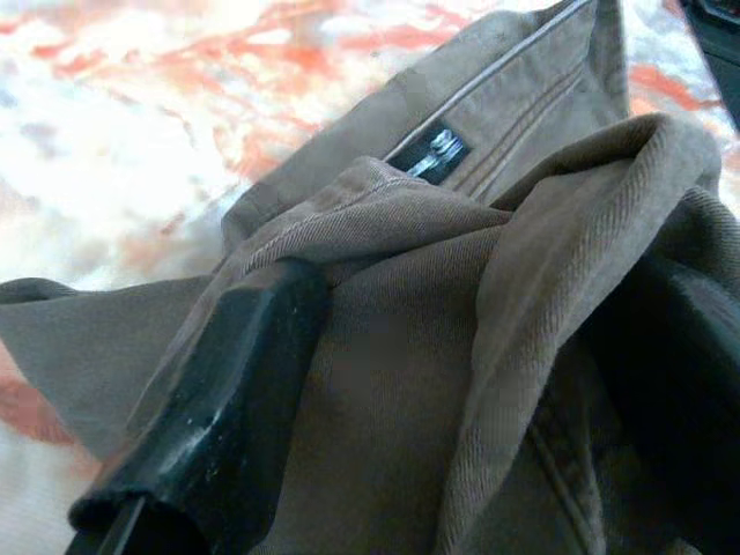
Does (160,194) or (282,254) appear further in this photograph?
(160,194)

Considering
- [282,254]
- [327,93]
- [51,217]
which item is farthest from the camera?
[327,93]

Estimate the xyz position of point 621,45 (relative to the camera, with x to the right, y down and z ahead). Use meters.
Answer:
(0.125, -0.105, 0.215)

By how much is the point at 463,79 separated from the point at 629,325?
0.498 feet

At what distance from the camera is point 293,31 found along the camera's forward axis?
0.253m

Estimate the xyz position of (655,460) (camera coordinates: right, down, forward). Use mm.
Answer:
(43, 29, 65)

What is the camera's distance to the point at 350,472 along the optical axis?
80mm

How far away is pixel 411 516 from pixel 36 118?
0.213m

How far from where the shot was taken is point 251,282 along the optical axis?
0.257ft

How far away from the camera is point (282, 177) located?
158mm

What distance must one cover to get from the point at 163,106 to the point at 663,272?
211 millimetres

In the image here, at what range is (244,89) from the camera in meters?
0.224

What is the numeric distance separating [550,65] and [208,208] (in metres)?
0.164

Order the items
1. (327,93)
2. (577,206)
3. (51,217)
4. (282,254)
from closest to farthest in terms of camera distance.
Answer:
1. (577,206)
2. (282,254)
3. (51,217)
4. (327,93)

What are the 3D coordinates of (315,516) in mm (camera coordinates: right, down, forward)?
(-8, 43, 77)

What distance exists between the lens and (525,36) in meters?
0.210

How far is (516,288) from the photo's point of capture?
70mm

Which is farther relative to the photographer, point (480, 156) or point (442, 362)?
point (480, 156)

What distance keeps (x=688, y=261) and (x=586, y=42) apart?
18.7 cm

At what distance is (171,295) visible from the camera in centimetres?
11.6

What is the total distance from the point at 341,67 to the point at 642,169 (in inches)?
8.36

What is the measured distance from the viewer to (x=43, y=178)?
0.579 ft

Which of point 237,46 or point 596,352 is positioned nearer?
point 596,352
